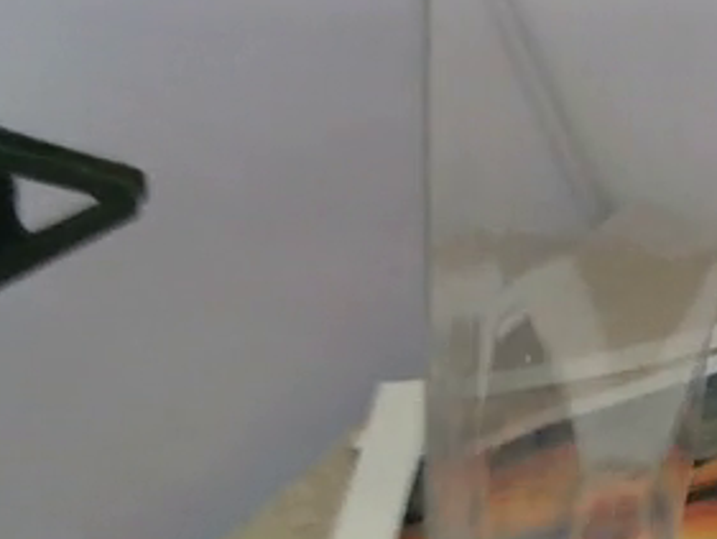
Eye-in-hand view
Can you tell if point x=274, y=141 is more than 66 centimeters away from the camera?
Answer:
Yes
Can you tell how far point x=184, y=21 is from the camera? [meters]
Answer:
0.78
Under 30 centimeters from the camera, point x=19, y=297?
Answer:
No
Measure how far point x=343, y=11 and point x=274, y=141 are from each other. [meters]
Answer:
0.12
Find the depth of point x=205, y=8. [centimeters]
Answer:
79
